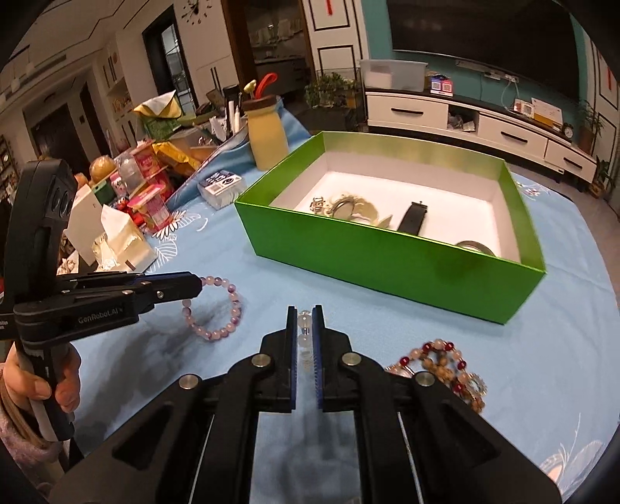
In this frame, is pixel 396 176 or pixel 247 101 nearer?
pixel 396 176

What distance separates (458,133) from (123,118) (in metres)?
4.392

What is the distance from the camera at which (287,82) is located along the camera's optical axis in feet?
9.354

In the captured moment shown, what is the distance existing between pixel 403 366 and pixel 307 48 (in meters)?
2.320

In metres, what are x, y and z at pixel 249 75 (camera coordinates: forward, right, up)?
(2.050, -0.627, 1.956)

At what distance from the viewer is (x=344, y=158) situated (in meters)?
0.345

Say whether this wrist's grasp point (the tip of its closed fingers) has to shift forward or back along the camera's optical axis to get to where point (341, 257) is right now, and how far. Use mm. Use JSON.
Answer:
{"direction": "forward", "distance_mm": 68}

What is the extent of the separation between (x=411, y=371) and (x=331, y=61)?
2.203 meters

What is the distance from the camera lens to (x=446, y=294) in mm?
165

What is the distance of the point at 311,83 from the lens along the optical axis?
1.592m

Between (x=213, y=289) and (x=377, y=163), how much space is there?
0.279 meters

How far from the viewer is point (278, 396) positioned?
0.209ft

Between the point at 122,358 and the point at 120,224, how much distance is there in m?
0.190

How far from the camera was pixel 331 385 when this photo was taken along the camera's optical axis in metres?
0.068

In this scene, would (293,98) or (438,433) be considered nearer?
(438,433)

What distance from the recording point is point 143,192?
334 mm

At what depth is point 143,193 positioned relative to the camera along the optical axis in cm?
32.8

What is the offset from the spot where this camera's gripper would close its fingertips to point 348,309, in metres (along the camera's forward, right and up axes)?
(0.070, 0.036, -0.012)

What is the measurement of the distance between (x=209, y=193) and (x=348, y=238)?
260 millimetres

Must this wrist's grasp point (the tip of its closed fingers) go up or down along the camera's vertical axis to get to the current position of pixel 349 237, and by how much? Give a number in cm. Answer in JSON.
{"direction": "up", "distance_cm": 4.8}

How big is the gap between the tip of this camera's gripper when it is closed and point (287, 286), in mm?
101

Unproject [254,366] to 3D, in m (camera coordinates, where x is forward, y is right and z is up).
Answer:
(0.073, -0.017, -0.039)

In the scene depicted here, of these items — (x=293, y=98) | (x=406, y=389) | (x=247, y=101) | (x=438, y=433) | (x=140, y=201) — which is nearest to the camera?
(x=438, y=433)

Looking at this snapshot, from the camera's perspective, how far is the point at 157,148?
0.394 metres

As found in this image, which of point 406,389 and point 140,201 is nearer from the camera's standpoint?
point 406,389

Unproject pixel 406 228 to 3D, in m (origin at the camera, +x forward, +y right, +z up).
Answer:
(0.212, 0.095, 0.022)

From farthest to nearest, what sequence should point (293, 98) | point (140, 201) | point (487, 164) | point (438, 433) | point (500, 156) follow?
point (293, 98)
point (500, 156)
point (140, 201)
point (487, 164)
point (438, 433)
